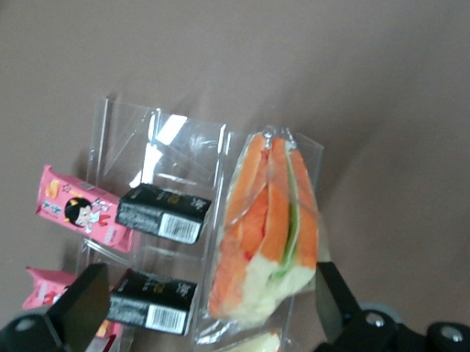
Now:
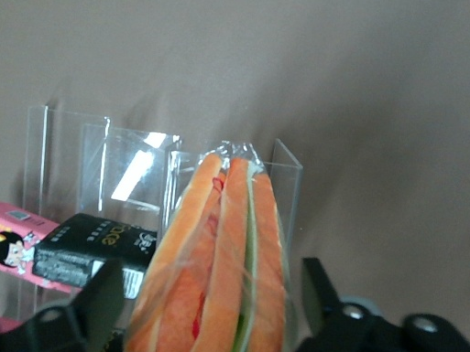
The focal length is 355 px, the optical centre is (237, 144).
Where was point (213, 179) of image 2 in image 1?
[261, 151]
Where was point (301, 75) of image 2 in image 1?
[320, 81]
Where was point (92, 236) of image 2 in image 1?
[159, 197]
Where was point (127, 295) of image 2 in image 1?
[186, 242]
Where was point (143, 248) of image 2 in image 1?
[198, 207]
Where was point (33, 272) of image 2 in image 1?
[115, 222]
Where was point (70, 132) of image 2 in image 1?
[125, 120]
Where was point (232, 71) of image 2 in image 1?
[263, 76]
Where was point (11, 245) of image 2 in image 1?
[81, 209]
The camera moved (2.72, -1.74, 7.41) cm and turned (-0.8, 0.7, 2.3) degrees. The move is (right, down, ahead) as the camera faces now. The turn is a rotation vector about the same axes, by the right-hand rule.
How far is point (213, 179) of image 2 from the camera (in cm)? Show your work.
Same point in image 1: (261, 151)
Lens distortion: small
Without the rotation = (261, 151) rotated by (0.8, -0.7, -2.3) degrees = (257, 145)
Shift in x = 257 − 213 = 44 px
Pixels from centre = 257 − 237 = 20 px
Depth = (focal length × move right − pixels from centre × move ahead) ÷ shift = (355 × 2.72 − 20 × 7.41) ÷ 44 = (965.6 − 148.2) ÷ 44 = 817.4 ÷ 44 = 18.6 cm
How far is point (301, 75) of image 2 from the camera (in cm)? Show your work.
Same point in image 1: (320, 81)
Lens distortion: small
Without the rotation = (320, 81) rotated by (0.8, -0.7, -2.3) degrees = (313, 73)
Shift in x = 313 − 301 = 12 px
Pixels from centre = 313 − 237 = 76 px
Depth = (focal length × move right − pixels from centre × move ahead) ÷ shift = (355 × 2.72 − 76 × 7.41) ÷ 12 = (965.6 − 563.16) ÷ 12 = 402.44 ÷ 12 = 33.5 cm
